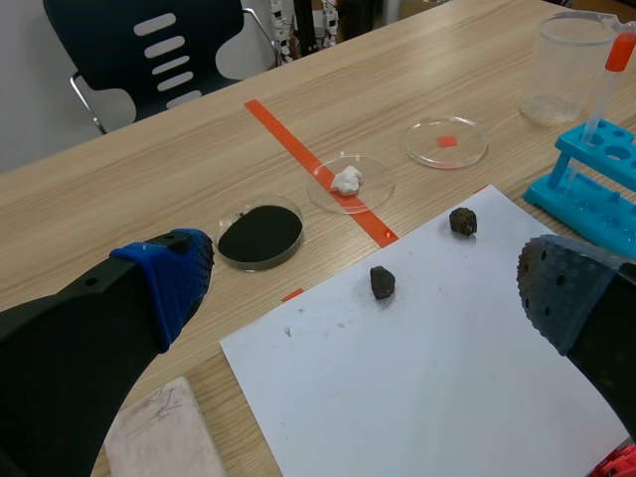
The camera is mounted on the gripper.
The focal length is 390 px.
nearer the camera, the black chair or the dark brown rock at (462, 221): dark brown rock
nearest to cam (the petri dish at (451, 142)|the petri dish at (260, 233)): petri dish at (260, 233)
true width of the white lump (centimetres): 2.8
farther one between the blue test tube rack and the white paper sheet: blue test tube rack
